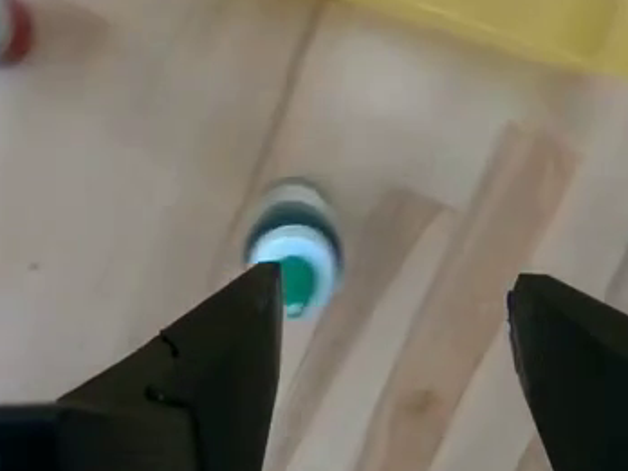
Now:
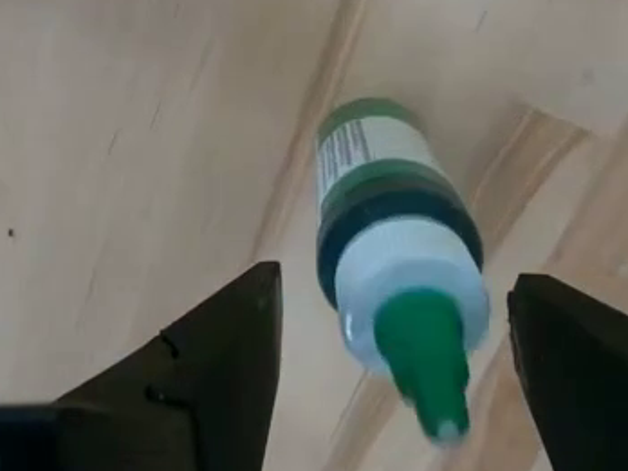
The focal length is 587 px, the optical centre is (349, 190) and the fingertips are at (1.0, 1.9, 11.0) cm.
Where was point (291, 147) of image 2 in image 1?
[237, 214]
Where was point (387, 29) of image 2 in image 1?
[306, 132]
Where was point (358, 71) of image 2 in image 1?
[287, 159]
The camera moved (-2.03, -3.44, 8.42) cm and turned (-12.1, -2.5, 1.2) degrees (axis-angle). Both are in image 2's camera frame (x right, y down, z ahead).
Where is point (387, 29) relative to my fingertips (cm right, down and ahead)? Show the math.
Match in image 1: (306, 132)
Lens distortion: small
Without the rotation = (306, 132) rotated by (12.1, 2.5, -1.2) degrees = (328, 3)
Disparity in x = 328 - 387 = -59 px
Pixels from centre = 328 - 349 = -21 px
Depth = (focal length * move right - pixels from centre * move ahead) / disparity = (587 * (-2.03) - (-21) * 8.42) / (-59) = (-1191.61 - (-176.82)) / (-59) = -1014.79 / (-59) = 17.2 cm
Right of the camera = (x - centre x) * depth / focal length = (387 - 349) * 17.2 / 587 = 1.1 cm
Down from the camera = (y - centre y) * depth / focal length = (29 - 190) * 17.2 / 587 = -4.7 cm
Offset = (right, down, depth) - fingertips = (1.1, -4.7, 17.2) - (1.0, 1.9, 11.0) = (0.1, -6.6, 6.2) cm
Would the fingertips close on that exact spot? no
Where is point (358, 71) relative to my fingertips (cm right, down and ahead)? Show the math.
Match in image 1: (287, 159)
Lens distortion: small
Without the rotation = (287, 159) rotated by (12.1, 2.5, -1.2) degrees = (309, 33)
Disparity in x = 309 - 358 = -49 px
Pixels from centre = 309 - 349 = -40 px
Depth = (focal length * move right - pixels from centre * move ahead) / disparity = (587 * (-2.03) - (-40) * 8.42) / (-49) = (-1191.61 - (-336.8)) / (-49) = -854.81 / (-49) = 17.4 cm
Right of the camera = (x - centre x) * depth / focal length = (358 - 349) * 17.4 / 587 = 0.3 cm
Down from the camera = (y - centre y) * depth / focal length = (71 - 190) * 17.4 / 587 = -3.5 cm
Offset = (right, down, depth) - fingertips = (0.3, -3.5, 17.4) - (1.0, 1.9, 11.0) = (-0.7, -5.4, 6.4) cm
Would the fingertips close on that exact spot? no
